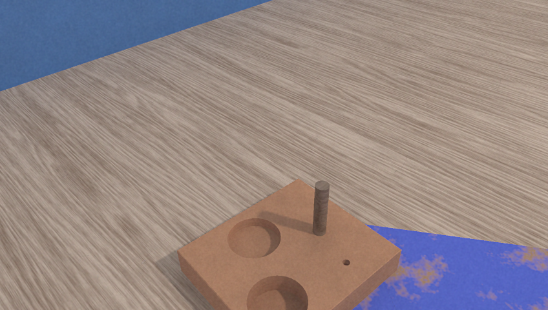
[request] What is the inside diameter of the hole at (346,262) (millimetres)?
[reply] 5 millimeters
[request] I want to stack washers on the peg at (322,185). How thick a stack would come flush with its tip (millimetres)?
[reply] 41 millimeters
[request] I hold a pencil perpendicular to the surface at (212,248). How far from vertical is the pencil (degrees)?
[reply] 0 deg
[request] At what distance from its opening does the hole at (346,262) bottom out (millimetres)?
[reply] 4 millimeters
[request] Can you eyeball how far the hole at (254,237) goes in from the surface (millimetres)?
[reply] 8 millimeters
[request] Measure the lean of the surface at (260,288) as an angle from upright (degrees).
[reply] 0 deg
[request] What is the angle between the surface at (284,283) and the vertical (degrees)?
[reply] 0 deg
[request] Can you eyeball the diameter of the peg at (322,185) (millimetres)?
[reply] 9 millimeters
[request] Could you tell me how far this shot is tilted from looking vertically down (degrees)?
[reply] 53 deg
